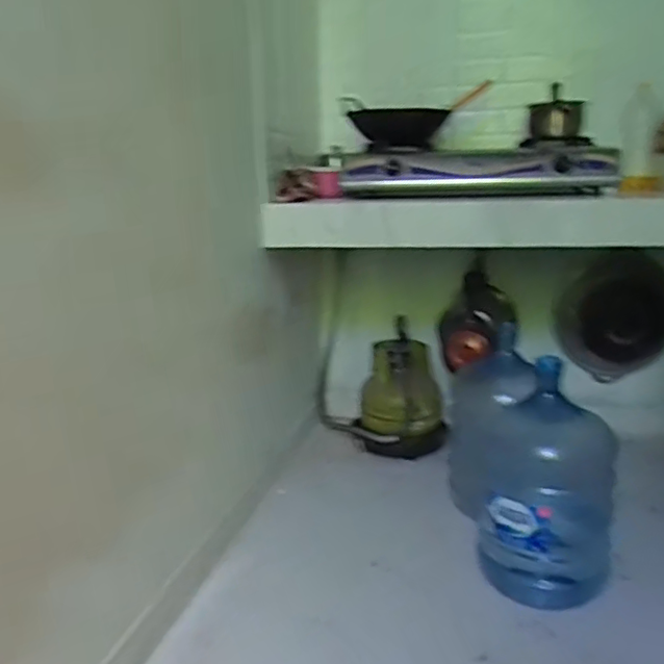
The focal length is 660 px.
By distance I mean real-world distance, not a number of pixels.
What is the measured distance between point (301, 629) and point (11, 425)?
676mm

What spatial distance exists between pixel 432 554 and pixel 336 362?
957 mm

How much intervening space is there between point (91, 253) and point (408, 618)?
88.9 centimetres

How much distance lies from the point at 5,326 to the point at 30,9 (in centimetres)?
48.1

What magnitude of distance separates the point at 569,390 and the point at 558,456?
99.9 cm

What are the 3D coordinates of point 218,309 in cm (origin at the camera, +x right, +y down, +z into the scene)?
(-23.9, -4.7, 137.7)

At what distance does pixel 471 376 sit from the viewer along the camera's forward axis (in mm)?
1628

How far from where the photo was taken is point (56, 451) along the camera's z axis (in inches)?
40.34

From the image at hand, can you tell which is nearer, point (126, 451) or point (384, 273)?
point (126, 451)

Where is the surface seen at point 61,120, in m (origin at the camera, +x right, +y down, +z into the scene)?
(-0.429, -0.336, 1.041)

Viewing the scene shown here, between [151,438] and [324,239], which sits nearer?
[151,438]

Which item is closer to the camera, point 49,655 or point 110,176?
point 49,655

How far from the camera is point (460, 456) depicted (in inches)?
64.93

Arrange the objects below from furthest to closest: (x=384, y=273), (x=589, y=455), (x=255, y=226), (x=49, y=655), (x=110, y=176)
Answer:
(x=384, y=273)
(x=255, y=226)
(x=589, y=455)
(x=110, y=176)
(x=49, y=655)

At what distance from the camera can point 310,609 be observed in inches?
51.77

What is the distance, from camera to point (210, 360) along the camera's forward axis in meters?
1.354

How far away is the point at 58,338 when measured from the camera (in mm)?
1041

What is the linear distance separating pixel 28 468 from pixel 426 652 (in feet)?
2.486

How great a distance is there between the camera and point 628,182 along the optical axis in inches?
77.83

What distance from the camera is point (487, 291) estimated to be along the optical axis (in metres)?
1.906

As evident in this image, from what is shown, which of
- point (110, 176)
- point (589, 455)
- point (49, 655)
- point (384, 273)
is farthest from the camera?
point (384, 273)

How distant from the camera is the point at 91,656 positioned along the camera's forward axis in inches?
39.78

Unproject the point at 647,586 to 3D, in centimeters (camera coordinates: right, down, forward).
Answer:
(63.5, 51.2, 131.8)
